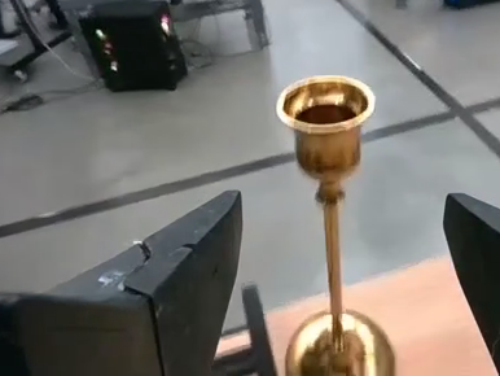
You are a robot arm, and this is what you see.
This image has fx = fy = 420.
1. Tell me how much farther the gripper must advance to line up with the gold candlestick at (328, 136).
~3.3 cm
